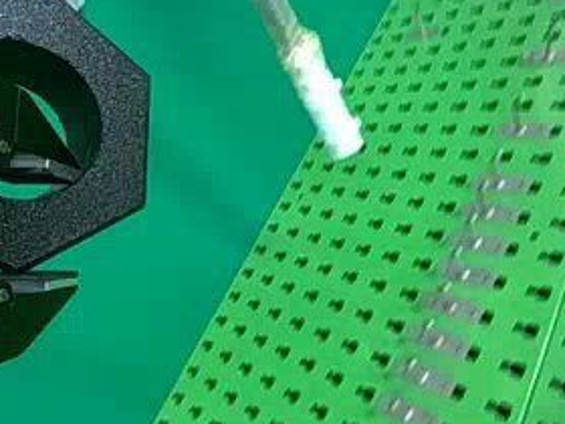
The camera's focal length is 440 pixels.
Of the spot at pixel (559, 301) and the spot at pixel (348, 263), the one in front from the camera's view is the spot at pixel (559, 301).
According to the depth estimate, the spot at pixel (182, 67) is 687 millimeters from the camera.
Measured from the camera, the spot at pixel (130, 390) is 720 millimeters away.
